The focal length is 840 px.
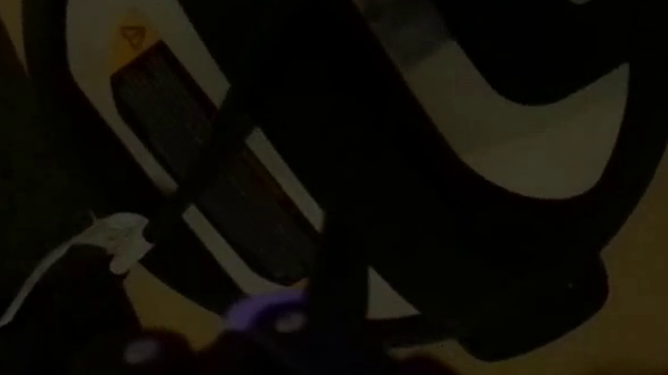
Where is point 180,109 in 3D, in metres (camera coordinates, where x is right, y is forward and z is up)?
(-0.056, 0.322, 0.029)

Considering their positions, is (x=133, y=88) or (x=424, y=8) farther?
(x=133, y=88)

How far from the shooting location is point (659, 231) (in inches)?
23.20

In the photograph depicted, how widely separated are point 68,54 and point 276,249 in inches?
4.26

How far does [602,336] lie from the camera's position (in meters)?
0.63

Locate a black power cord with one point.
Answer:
(234,116)

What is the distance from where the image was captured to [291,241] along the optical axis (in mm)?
337

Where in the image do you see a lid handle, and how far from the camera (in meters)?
(345, 125), 0.272 meters

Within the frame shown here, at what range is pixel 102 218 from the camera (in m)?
0.36

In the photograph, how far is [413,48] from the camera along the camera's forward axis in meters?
0.30

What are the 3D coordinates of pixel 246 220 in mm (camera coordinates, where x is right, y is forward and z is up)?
(-33, 338, -13)

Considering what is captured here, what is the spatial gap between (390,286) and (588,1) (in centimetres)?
12.3

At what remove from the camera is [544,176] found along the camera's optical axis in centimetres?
31.9

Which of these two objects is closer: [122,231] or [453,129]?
[453,129]

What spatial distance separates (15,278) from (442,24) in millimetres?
872

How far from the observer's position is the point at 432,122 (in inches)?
12.36

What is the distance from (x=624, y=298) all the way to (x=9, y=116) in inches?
26.72

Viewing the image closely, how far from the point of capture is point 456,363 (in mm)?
659
